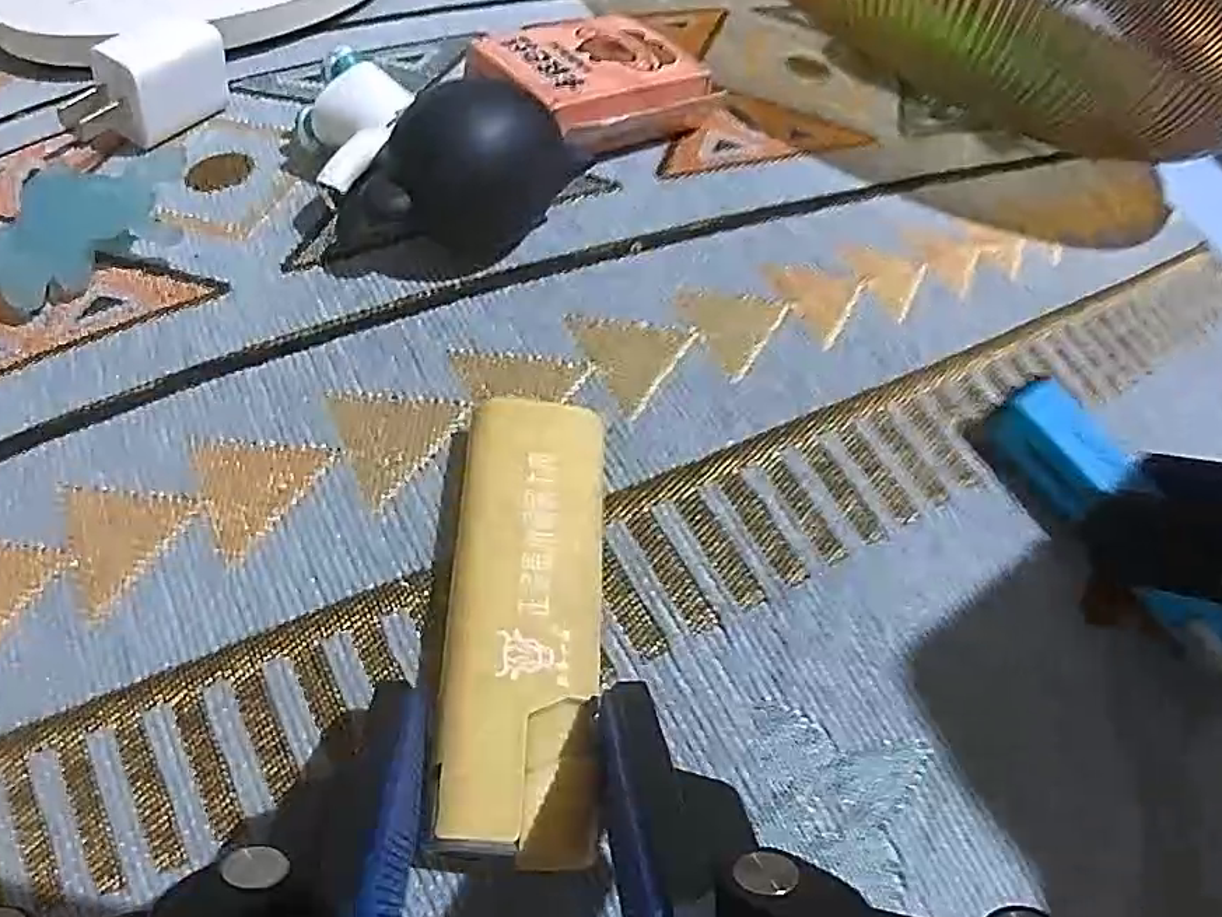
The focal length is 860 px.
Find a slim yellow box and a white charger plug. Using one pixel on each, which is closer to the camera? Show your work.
Slim yellow box: pixel (522, 618), depth ≈ 12.7 cm
White charger plug: pixel (151, 93), depth ≈ 18.7 cm
Compare the depths: 12.7 < 18.7
Closer to the camera: slim yellow box
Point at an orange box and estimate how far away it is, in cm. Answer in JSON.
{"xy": [592, 79], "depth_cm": 19.9}
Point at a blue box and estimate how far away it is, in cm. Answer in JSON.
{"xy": [1054, 450], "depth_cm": 15.5}
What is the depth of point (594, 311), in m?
0.18
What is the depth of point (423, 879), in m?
0.12
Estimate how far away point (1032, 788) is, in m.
0.13
